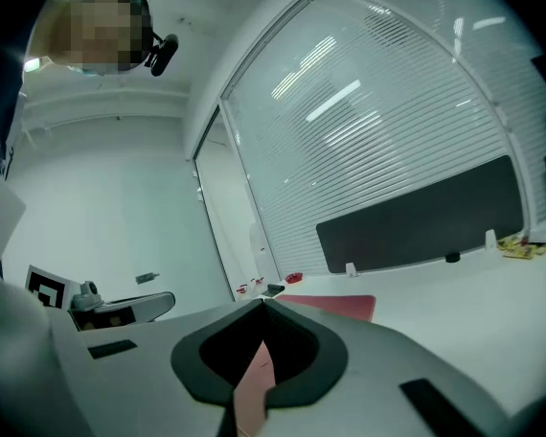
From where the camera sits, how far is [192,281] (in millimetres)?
1293

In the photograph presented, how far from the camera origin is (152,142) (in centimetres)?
144.0

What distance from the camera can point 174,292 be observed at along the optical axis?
44.77 inches

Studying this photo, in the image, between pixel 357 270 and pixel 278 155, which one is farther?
pixel 278 155

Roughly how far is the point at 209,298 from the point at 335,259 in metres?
1.395

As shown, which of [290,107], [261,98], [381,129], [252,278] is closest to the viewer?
[381,129]

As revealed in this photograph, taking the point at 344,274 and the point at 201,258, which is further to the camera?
the point at 201,258

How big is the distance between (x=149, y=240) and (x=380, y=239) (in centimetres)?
175.7

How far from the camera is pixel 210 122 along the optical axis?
4.286 feet

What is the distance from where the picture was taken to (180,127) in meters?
1.793

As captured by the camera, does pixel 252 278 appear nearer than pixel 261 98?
No

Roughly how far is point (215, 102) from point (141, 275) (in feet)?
5.895

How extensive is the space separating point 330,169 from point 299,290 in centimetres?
55.9

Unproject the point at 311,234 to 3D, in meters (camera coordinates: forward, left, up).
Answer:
(0.720, -0.198, -0.080)

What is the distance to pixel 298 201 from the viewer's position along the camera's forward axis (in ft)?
2.463

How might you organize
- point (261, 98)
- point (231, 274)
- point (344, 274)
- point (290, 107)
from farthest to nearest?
point (231, 274) > point (261, 98) > point (290, 107) > point (344, 274)

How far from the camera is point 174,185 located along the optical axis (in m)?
1.487

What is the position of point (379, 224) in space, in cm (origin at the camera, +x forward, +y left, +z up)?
(45.7, -38.6, -1.9)

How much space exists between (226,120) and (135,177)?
119.8 cm

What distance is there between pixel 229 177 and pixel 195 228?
120.4 centimetres

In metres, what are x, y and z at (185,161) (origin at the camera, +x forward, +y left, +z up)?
(1.672, 1.157, 0.772)

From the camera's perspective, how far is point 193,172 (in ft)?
5.565

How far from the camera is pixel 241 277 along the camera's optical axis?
1949 mm
